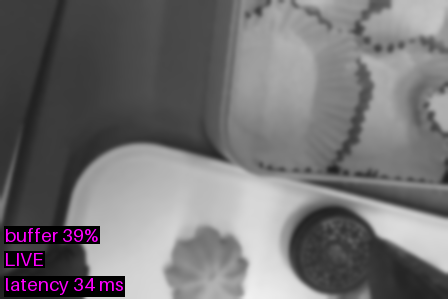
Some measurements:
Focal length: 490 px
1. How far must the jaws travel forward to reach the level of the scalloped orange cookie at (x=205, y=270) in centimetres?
4.5
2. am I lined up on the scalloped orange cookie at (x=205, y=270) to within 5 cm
No.
